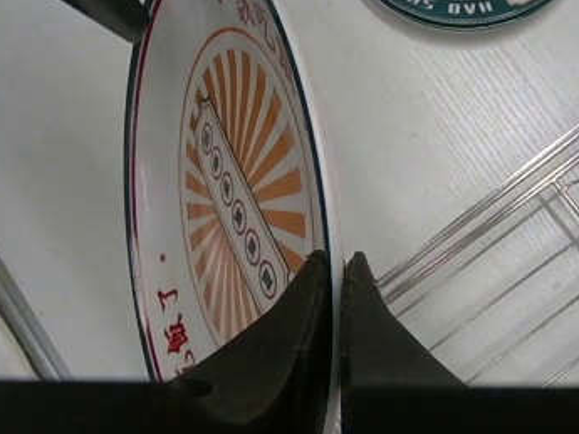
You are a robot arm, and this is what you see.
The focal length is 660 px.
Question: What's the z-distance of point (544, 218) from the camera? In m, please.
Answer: Point (544, 218) is at a depth of 0.432 m.

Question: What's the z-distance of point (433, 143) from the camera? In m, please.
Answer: Point (433, 143) is at a depth of 0.451 m.

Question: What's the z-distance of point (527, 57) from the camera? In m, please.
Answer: Point (527, 57) is at a depth of 0.443 m.

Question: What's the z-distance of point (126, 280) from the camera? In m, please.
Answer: Point (126, 280) is at a depth of 0.485 m.

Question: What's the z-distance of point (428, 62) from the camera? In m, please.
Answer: Point (428, 62) is at a depth of 0.456 m.

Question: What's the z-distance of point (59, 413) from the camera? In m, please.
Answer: Point (59, 413) is at a depth of 0.034 m.

